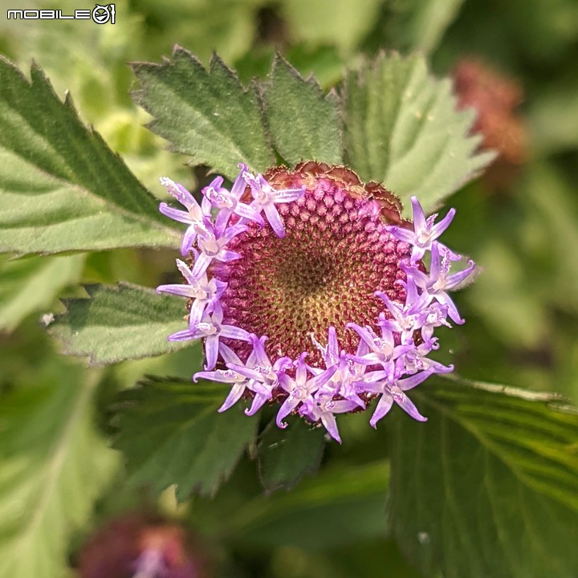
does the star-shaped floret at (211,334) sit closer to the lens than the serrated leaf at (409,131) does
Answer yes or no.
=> yes
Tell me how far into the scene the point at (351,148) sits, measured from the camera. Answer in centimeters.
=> 10.3 cm
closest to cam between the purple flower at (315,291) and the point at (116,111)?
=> the purple flower at (315,291)
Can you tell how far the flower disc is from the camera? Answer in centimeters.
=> 9.1 cm
